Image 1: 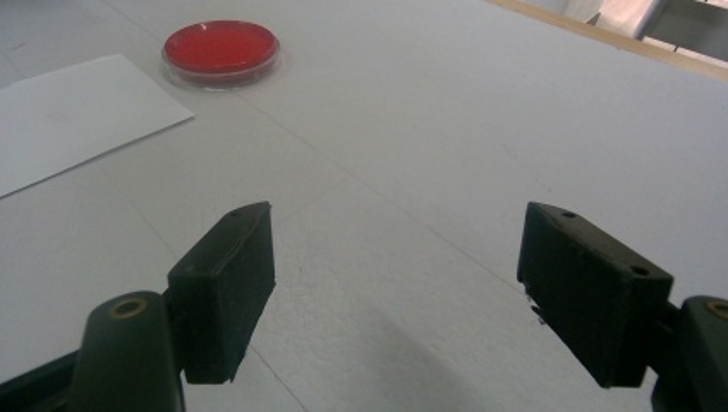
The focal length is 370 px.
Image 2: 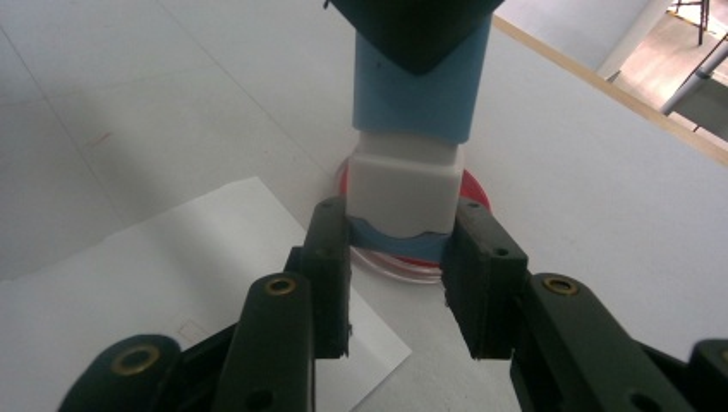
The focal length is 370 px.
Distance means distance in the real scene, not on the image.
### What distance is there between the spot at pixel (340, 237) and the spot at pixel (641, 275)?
19.8 centimeters

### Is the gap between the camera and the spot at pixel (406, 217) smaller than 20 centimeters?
yes

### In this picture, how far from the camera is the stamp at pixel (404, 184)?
8.8 centimeters

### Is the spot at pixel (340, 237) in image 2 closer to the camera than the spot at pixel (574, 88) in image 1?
yes

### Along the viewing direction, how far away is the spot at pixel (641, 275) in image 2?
20.1 centimeters

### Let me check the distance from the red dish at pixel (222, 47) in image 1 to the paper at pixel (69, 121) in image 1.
10.5 centimeters

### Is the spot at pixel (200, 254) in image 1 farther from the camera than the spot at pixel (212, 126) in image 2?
no

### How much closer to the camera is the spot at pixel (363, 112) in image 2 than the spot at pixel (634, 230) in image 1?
10.2 centimeters

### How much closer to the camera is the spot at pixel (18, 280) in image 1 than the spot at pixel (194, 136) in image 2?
4.3 centimeters

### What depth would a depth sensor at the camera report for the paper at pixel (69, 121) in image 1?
21.3 centimeters

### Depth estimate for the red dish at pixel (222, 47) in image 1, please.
25.9 centimeters

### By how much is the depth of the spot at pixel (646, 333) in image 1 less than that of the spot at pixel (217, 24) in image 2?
19.6 centimeters

